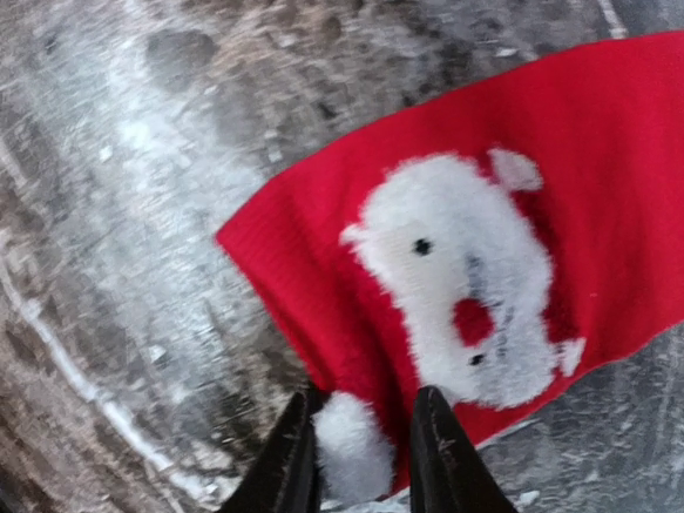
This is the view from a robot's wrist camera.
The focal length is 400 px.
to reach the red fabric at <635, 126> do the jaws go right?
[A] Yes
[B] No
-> A
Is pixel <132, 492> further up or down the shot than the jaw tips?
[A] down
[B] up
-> A
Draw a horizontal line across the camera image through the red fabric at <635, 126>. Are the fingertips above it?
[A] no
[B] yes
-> A
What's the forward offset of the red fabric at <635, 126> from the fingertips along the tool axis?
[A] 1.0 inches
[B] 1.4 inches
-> B
